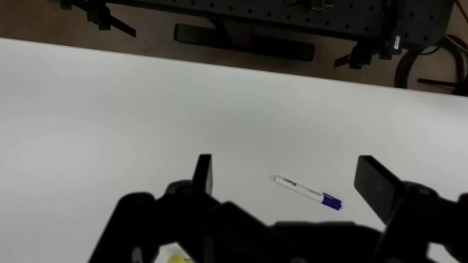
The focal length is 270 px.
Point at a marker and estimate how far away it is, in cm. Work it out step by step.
Pixel: (317, 196)
Edges: (275, 177), (341, 206)
Apparent span = √((341 − 275)² + (206 − 177)²) = 72 px
Real span ≈ 13.6 cm
Depth = focal length × real span ÷ apparent span = 270 × 13.6 ÷ 72 = 51.0 cm
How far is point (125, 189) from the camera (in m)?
0.530
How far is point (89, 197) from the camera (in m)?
0.539
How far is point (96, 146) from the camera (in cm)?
52.0
